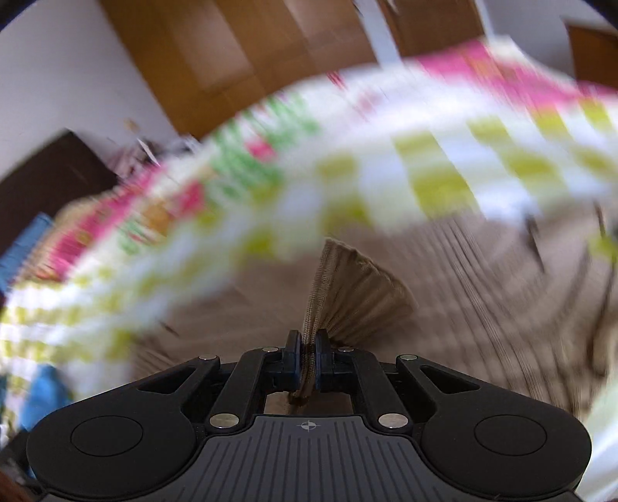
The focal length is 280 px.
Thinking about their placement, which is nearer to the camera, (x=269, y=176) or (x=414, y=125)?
(x=414, y=125)

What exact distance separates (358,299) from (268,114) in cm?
80.1

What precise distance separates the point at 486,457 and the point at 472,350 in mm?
135

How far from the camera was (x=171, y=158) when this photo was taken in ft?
3.45

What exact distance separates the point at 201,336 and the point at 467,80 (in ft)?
1.79

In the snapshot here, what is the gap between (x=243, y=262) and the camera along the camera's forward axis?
12.82 inches

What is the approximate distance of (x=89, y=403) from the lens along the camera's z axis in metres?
0.05

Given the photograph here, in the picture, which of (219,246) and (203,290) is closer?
(203,290)

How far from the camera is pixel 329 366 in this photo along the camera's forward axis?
91 millimetres

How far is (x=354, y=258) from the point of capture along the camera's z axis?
0.464 feet

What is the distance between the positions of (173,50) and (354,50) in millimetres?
1319

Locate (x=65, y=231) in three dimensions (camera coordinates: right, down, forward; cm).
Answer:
(-90.0, -12.5, 76.9)

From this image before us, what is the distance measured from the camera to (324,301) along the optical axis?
0.14 m

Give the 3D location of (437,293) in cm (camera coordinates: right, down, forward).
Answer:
(9.2, 2.0, 19.4)

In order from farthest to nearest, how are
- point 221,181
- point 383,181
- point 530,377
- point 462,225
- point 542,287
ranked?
point 221,181, point 383,181, point 462,225, point 542,287, point 530,377

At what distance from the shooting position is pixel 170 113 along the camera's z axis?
189.5cm

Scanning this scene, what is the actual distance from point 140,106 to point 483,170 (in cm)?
229.9

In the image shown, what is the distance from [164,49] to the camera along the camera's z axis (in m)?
1.49

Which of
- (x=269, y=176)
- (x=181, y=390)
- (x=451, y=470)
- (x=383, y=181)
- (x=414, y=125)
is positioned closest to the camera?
(x=451, y=470)

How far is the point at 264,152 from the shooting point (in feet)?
1.97

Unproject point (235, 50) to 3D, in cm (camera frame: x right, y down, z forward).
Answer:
(-52.4, -150.7, 154.9)

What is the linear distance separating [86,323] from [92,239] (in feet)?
1.63

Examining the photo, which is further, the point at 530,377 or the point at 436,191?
the point at 436,191
